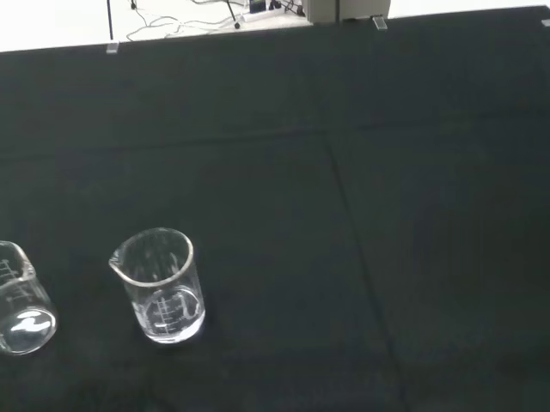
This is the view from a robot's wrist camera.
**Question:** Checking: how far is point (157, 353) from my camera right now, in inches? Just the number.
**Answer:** 19.7

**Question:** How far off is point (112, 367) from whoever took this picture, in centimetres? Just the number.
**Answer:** 49.2

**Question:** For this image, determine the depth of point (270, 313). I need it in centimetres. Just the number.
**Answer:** 52.9

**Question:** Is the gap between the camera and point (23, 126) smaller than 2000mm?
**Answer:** Yep

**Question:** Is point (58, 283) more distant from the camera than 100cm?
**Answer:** Nope

